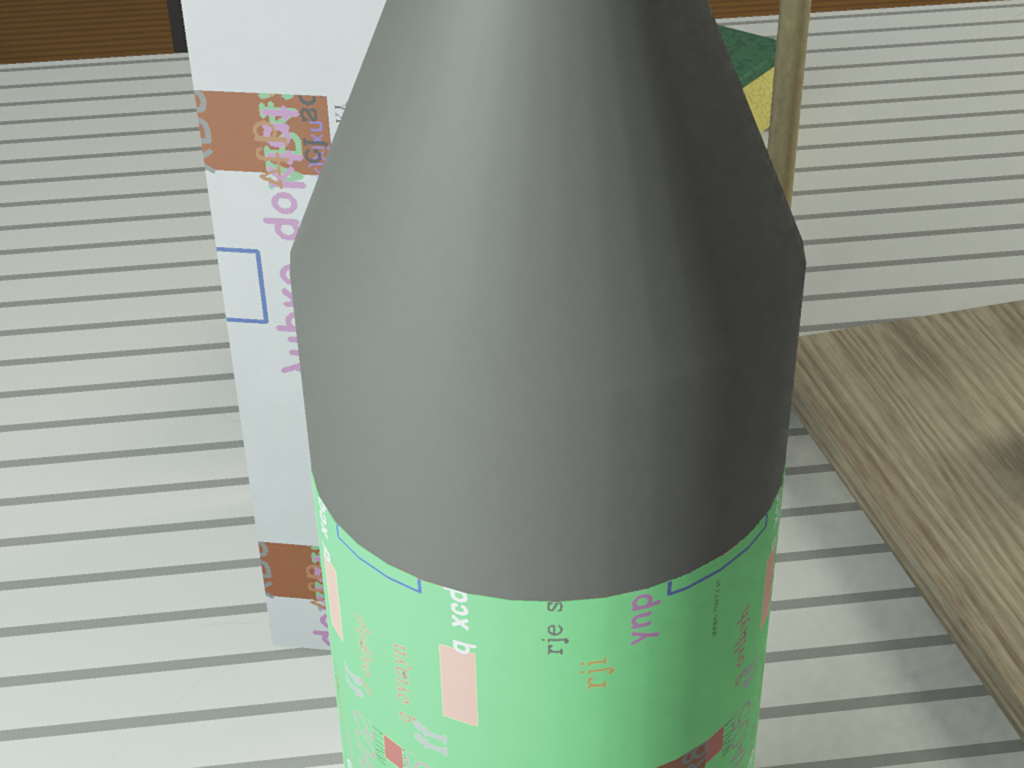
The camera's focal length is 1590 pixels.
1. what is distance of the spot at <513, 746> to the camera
Roughly 24.2cm.
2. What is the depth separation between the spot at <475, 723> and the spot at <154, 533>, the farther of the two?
Roughly 22.8cm.
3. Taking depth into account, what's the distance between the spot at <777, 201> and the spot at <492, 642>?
Roughly 7.5cm.
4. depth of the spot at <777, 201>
Roughly 22.2cm.
